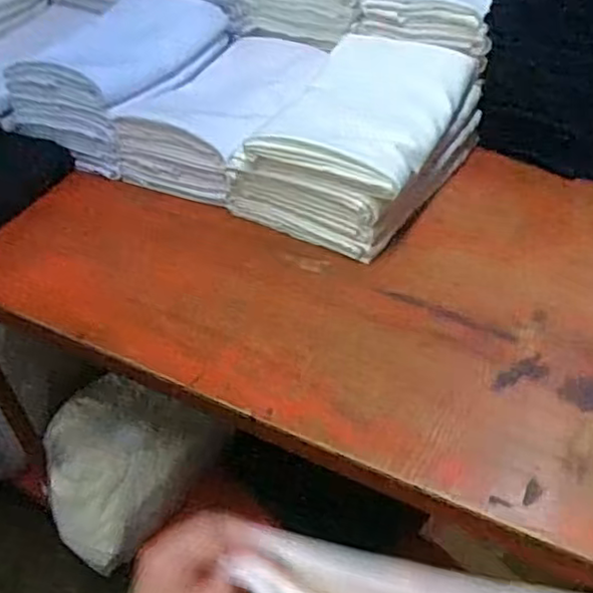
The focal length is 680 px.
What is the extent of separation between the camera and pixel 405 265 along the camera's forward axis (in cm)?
100.1

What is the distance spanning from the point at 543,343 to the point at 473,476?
23.4cm

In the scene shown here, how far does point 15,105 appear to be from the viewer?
4.324 ft

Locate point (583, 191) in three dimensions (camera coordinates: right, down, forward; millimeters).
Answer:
(485, -178, 1124)

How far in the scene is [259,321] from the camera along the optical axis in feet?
3.073

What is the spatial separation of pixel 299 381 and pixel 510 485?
0.928 feet

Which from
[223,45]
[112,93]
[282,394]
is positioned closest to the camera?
[282,394]

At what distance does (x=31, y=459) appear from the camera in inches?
62.50

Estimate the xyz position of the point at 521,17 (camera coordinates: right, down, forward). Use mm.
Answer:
(363, -450, 1081)

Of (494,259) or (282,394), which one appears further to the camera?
(494,259)

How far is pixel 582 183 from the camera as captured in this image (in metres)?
1.140

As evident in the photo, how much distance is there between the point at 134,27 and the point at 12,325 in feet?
2.080

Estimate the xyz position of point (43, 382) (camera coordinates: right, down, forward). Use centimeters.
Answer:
(-53.5, 18.3, 146.0)

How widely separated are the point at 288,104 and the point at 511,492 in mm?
766

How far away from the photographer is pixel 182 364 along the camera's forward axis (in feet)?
2.894

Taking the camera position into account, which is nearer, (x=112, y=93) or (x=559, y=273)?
(x=559, y=273)

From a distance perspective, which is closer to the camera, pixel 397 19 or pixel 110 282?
pixel 110 282

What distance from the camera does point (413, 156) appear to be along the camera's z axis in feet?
3.275

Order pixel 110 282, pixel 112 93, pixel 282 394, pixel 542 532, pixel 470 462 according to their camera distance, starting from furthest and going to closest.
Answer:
pixel 112 93
pixel 110 282
pixel 282 394
pixel 470 462
pixel 542 532

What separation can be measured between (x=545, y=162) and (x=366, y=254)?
413 mm

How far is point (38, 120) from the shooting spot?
1.290m

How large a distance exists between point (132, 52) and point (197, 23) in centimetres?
16.5

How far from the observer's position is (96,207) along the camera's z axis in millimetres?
1240
